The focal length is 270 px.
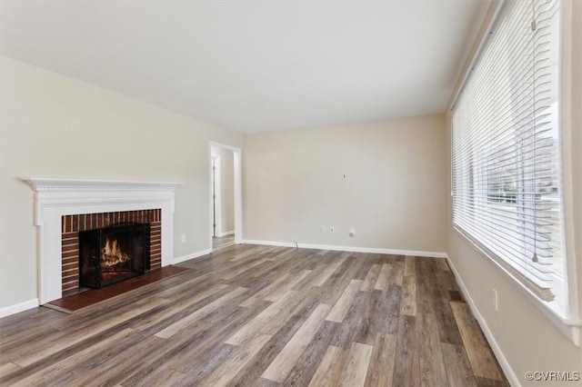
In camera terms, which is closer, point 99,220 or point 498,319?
point 498,319

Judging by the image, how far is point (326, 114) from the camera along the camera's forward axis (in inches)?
178

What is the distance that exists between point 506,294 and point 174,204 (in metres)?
4.15

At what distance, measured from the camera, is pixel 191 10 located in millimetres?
1919

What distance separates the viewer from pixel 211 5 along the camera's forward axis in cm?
188

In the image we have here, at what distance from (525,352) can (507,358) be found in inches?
12.0

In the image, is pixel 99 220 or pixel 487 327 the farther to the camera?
pixel 99 220

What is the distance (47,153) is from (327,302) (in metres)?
3.33

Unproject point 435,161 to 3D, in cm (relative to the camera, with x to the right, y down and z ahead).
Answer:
(243, -54, 457)

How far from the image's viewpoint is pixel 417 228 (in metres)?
4.70

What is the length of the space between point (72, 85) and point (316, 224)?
13.9 ft

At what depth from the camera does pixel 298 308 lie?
8.78 feet

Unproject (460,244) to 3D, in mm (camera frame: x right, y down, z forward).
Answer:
(2011, 609, 3217)

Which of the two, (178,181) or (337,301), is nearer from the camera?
(337,301)

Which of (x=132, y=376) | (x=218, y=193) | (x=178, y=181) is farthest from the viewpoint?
(x=218, y=193)

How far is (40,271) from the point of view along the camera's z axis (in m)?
2.77

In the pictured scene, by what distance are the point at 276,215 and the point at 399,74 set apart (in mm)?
3631

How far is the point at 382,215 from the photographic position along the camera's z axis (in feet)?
16.1

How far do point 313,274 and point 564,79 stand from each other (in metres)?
3.24

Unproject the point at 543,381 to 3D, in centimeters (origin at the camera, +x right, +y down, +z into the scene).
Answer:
(114, 85, 123)

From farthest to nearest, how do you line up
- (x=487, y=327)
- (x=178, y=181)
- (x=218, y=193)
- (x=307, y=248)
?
1. (x=218, y=193)
2. (x=307, y=248)
3. (x=178, y=181)
4. (x=487, y=327)

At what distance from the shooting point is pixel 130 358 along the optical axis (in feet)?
6.15

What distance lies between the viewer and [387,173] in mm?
4875
